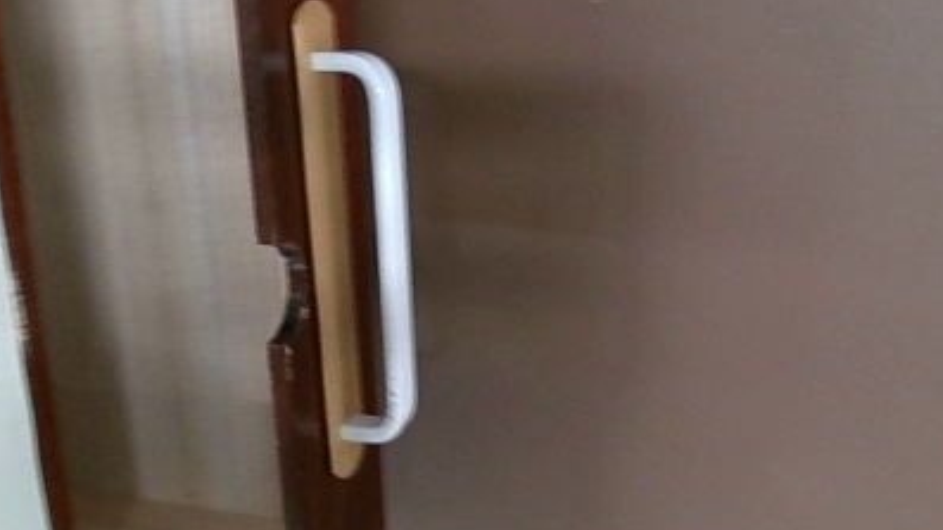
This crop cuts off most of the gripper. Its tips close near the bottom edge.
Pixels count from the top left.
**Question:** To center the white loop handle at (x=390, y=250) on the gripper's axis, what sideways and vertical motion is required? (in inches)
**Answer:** Slide 1.0in left and 0.0in up.

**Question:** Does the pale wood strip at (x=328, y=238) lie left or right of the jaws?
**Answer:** Left, that's it.

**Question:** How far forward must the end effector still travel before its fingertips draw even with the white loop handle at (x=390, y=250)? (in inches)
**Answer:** It's 9.4in.

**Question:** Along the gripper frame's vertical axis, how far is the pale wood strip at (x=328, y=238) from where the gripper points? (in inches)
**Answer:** Roughly 0.3in up.

